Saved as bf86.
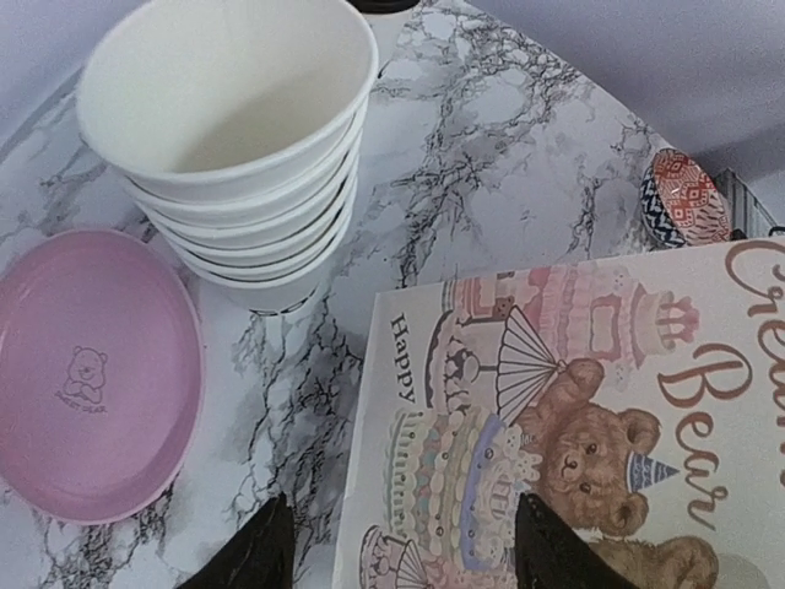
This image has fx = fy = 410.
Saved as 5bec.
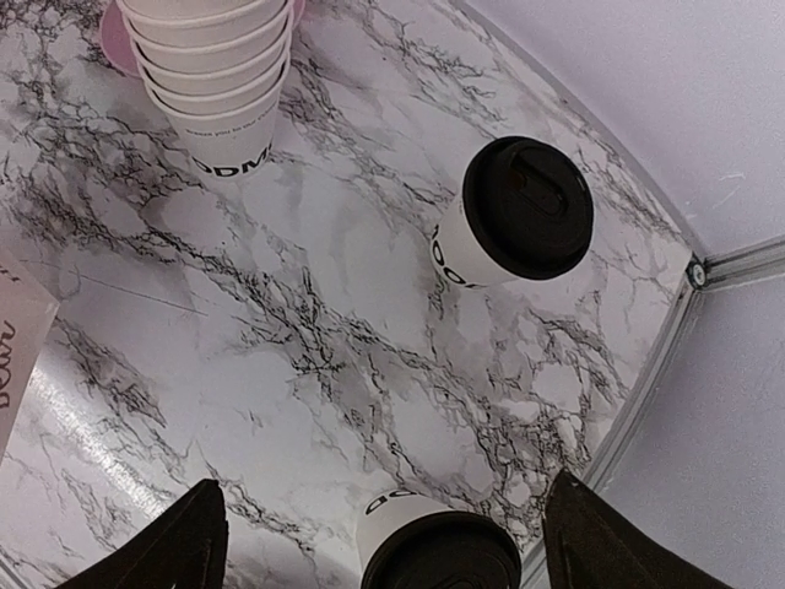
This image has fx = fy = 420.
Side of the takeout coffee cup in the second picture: left.
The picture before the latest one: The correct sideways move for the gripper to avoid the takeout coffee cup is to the right.
